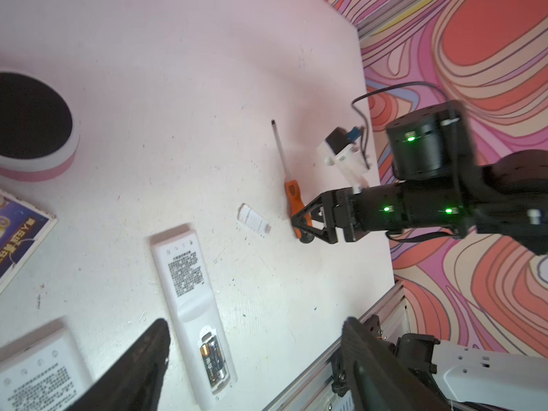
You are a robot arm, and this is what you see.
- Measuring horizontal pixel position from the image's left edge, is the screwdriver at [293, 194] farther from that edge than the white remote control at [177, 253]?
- Yes
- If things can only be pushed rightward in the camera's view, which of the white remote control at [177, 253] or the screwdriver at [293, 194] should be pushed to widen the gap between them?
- The screwdriver
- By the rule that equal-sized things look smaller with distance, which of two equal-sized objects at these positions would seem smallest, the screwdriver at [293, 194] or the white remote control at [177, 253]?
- The screwdriver
